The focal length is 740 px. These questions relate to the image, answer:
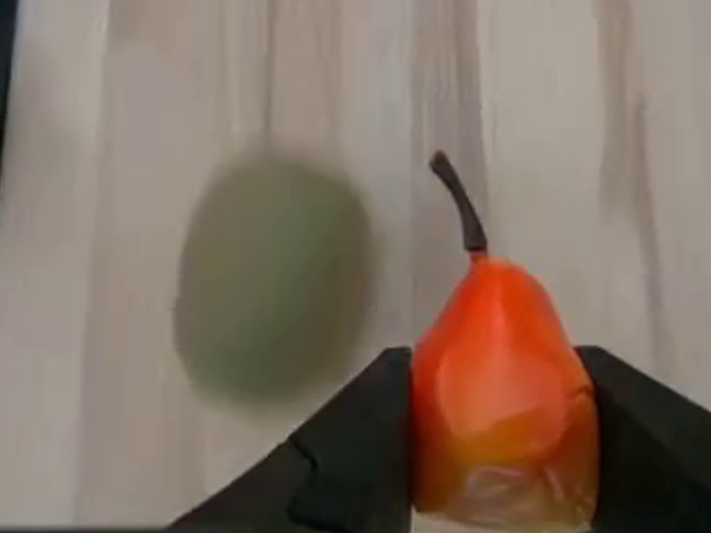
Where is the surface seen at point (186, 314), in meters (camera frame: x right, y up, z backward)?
(-0.043, -0.012, -0.197)

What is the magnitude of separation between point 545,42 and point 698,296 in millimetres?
90

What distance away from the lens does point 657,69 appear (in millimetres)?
209

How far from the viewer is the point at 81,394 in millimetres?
255

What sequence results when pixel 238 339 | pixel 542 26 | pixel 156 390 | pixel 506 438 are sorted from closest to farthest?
pixel 506 438 → pixel 238 339 → pixel 542 26 → pixel 156 390

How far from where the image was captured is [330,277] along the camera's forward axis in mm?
198

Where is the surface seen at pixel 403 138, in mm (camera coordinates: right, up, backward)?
(16, 40, -233)

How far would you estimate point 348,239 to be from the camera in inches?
8.06

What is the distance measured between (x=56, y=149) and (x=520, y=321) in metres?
0.235

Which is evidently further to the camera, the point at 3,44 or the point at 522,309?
the point at 3,44

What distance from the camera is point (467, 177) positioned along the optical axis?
0.223 m

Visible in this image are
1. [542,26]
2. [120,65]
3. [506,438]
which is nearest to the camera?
[506,438]

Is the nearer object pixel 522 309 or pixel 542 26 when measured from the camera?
pixel 522 309

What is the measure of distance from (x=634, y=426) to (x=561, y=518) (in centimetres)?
1.7

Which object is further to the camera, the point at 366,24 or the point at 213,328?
the point at 366,24

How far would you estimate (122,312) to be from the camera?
256 mm

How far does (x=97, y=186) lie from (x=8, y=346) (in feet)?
0.210

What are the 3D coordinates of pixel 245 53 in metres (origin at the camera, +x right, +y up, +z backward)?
(-0.038, 0.074, -0.260)

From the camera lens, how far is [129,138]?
0.886 ft

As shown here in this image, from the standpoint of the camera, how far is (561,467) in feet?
0.278

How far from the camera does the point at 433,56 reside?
0.235 meters
